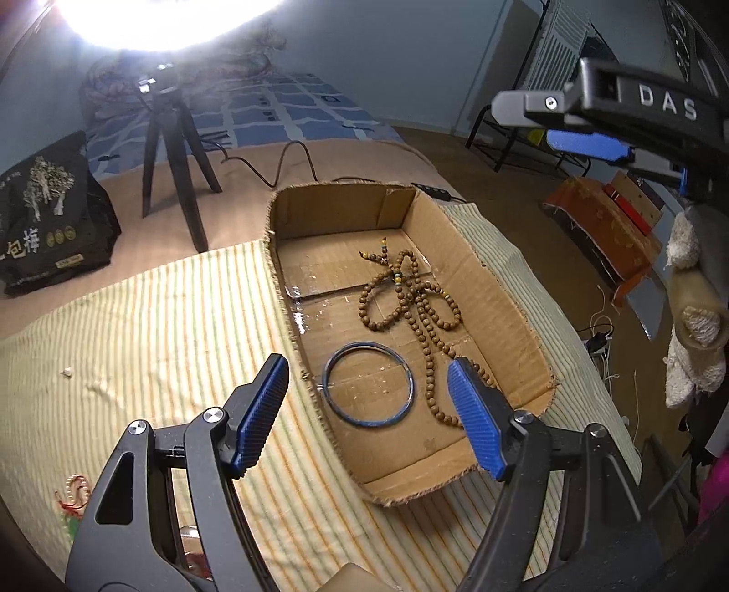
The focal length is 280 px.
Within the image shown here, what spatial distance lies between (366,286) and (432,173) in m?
0.349

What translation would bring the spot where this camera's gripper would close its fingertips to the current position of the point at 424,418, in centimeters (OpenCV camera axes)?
(4.6, 6.6, 6.6)

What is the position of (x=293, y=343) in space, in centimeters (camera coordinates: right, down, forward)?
(-4.1, 3.1, 15.4)

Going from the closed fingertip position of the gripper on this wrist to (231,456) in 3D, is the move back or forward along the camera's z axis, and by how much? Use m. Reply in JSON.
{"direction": "back", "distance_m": 0.072}

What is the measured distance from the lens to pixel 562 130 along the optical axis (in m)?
0.084

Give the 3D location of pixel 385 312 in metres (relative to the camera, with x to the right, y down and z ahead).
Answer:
(0.019, 0.022, 0.254)

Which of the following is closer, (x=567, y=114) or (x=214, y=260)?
(x=567, y=114)

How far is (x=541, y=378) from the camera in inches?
7.31

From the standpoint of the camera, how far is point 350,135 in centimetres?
55.2

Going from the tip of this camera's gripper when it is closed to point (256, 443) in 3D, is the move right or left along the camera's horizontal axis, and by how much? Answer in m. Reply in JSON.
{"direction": "left", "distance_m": 0.033}

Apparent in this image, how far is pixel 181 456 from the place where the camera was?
56 mm

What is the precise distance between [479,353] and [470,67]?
2.017m

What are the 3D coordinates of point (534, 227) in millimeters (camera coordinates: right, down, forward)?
(834, -294, 1182)

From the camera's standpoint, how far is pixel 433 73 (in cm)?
137.7

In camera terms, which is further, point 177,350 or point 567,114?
point 177,350

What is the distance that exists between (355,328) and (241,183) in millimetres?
270

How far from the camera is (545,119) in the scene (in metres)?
0.086

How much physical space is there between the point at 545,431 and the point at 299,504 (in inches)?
6.43

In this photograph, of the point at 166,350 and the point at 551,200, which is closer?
the point at 166,350

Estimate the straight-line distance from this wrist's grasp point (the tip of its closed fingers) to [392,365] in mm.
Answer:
99

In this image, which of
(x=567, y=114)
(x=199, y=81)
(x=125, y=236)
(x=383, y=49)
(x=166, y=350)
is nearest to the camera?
(x=567, y=114)

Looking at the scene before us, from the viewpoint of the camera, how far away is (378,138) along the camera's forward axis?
0.575 meters

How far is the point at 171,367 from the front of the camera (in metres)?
0.179

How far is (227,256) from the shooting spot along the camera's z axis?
25.9cm

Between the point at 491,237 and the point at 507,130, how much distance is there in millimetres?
1592

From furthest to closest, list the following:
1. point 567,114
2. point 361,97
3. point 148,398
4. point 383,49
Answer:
point 361,97
point 383,49
point 148,398
point 567,114

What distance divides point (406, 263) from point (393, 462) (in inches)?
7.73
